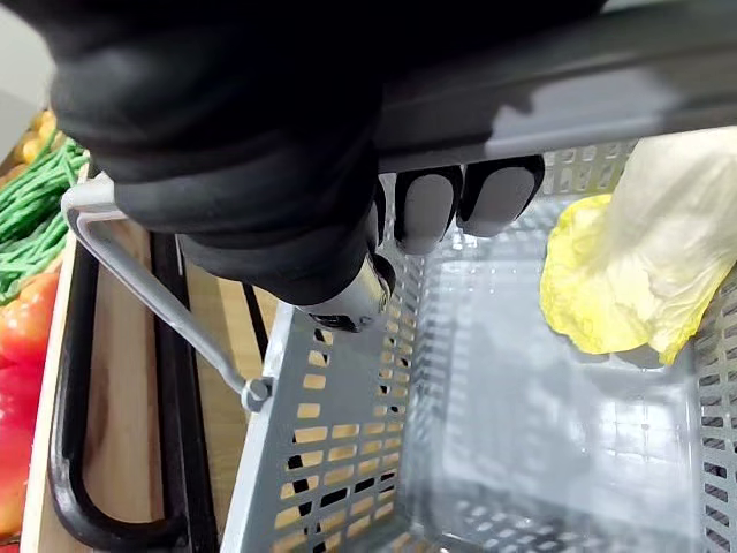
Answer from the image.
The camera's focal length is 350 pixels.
Operator: How far off is point (631,497) from whoever took this picture?
Robot: ~23.6 cm
Operator: Let me know the depth of point (707,39).
Robot: ~4.6 cm
Operator: How far does point (635,381) lie from the point of view of this shot?
Robot: ~26.2 cm
